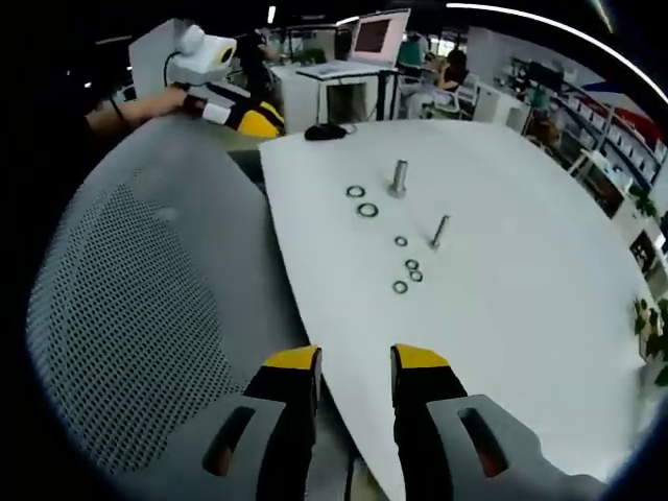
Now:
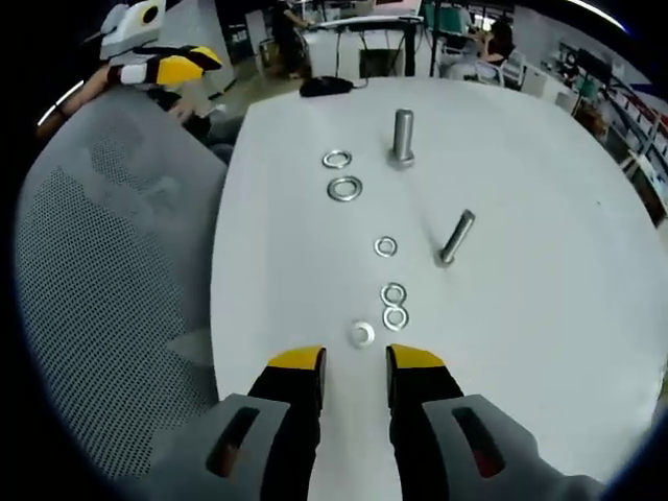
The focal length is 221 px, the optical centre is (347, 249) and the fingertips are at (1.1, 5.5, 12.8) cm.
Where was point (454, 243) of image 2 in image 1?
[439, 234]
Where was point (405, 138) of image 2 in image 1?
[401, 178]
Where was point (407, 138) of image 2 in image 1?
[402, 178]
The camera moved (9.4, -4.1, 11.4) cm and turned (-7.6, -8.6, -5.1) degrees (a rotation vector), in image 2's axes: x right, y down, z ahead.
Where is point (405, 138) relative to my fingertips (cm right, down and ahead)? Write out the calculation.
In image 1: (401, 178)
Lens distortion: large, but it has little effect on this depth
Corrected for the turn = (401, 178) rotated by (7.6, 8.6, 5.1) degrees = (450, 146)
Parallax in x = 450 − 405 = 45 px
Pixels from centre = 450 − 347 = 103 px
Depth = (focal length × move right − pixels from centre × move ahead) ÷ parallax = (221 × 9.4 − 103 × 11.4) ÷ 45 = (2077.4 − 1174.2) ÷ 45 = 903.2 ÷ 45 = 20.1 cm
Right of the camera ≈ 5.9 cm
Down from the camera ≈ -11.4 cm
Offset = (right, down, depth) − fingertips = (5.9, -11.4, 20.1) − (1.1, 5.5, 12.8) = (4.8, -16.9, 7.3) cm
Between the fingers? no
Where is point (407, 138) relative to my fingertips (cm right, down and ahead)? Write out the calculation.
In image 1: (402, 178)
Lens distortion: large, but it has little effect on this depth
Corrected for the turn = (402, 178) rotated by (7.6, 8.6, 5.1) degrees = (451, 146)
Parallax in x = 451 − 407 = 44 px
Pixels from centre = 451 − 347 = 104 px
Depth = (focal length × move right − pixels from centre × move ahead) ÷ parallax = (221 × 9.4 − 104 × 11.4) ÷ 44 = (2077.4 − 1185.6) ÷ 44 = 891.8 ÷ 44 = 20.3 cm
Right of the camera ≈ 6.2 cm
Down from the camera ≈ -11.6 cm
Offset = (right, down, depth) − fingertips = (6.2, -11.6, 20.3) − (1.1, 5.5, 12.8) = (5.1, -17.1, 7.5) cm
Between the fingers? no
